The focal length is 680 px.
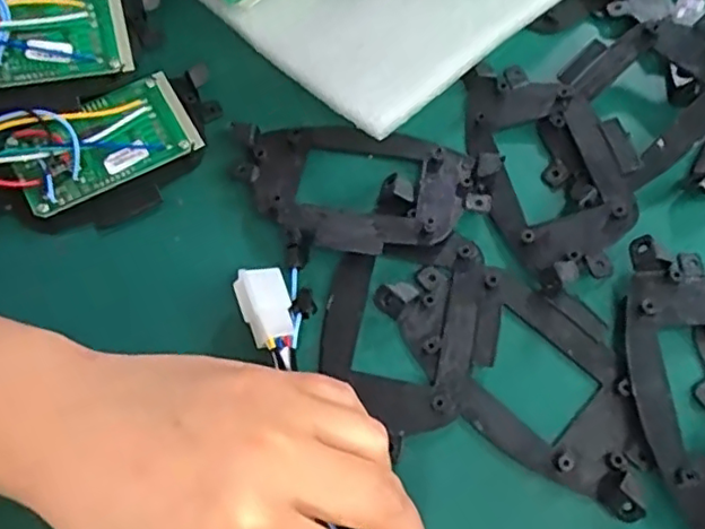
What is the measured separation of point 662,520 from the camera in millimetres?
249

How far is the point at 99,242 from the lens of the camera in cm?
30.7

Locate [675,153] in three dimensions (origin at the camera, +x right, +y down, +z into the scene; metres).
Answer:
(0.151, -0.052, 0.317)

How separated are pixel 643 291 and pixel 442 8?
164 millimetres

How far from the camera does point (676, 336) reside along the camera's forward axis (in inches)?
11.23

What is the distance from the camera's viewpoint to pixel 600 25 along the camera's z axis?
361 mm

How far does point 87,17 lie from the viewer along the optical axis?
33.1cm

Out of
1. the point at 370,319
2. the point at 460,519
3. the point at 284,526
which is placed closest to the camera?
the point at 284,526

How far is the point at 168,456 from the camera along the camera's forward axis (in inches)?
7.86

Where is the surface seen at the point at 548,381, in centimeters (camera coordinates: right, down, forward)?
(8.1, 4.8, 27.9)

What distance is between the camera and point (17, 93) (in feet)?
1.03

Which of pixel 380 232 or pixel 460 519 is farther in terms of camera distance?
pixel 380 232

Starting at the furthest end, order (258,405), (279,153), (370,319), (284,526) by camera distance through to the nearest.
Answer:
(279,153)
(370,319)
(258,405)
(284,526)

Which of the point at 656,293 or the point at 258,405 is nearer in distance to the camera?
the point at 258,405

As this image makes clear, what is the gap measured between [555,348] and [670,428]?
5.2 cm

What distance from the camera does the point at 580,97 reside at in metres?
0.33

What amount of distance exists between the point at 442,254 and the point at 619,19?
0.17 metres

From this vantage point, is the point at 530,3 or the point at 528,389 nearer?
the point at 528,389

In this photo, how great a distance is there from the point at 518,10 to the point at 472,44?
0.03m

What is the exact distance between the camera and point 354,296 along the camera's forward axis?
29.3 cm

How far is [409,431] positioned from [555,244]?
102 millimetres

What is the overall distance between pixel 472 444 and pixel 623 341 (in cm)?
7.7

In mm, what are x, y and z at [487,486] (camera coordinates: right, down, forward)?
(52, 85, 261)
